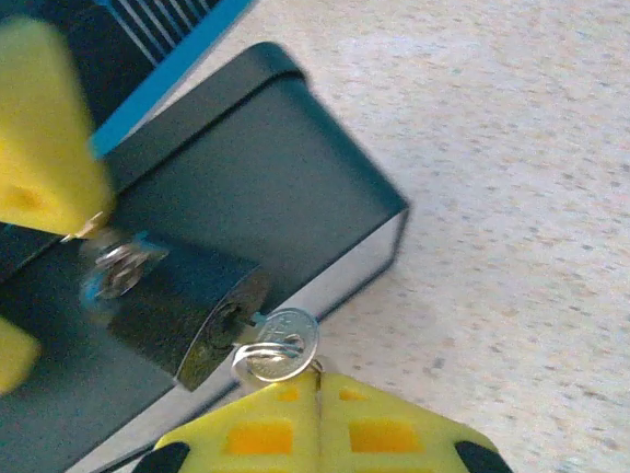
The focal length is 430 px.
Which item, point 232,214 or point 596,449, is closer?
point 232,214

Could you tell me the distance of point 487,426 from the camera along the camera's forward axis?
183mm

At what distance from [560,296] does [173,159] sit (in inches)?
7.10

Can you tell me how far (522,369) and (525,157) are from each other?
0.12m

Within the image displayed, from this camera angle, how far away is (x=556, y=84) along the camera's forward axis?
26.9 centimetres

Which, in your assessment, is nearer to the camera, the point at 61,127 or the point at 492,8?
the point at 61,127

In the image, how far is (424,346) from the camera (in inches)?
8.36

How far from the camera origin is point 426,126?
11.59 inches

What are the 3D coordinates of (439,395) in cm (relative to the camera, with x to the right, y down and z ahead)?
(5.7, 7.4, 19.7)

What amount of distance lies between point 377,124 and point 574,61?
0.13 meters

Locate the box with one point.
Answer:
(269, 157)

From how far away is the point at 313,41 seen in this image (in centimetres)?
41.9

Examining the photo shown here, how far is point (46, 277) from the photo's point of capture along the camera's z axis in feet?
0.44

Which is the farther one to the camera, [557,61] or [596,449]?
[557,61]

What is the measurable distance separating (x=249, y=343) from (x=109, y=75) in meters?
0.54

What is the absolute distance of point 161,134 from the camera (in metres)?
0.14

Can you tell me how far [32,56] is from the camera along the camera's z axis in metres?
0.07

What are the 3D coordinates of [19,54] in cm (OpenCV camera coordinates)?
(-4.9, -3.0, 7.0)

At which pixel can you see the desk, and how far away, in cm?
[532, 189], 23.6 cm
